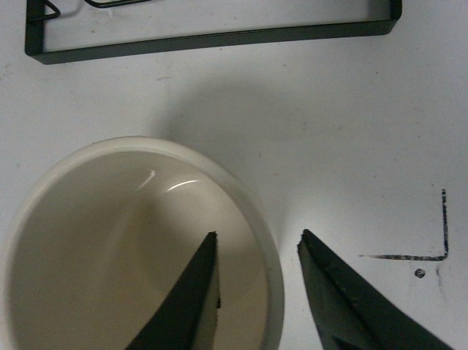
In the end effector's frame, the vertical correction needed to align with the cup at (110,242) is 4.1 centimeters down.
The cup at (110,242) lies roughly 8.5 centimeters from the fingertips.
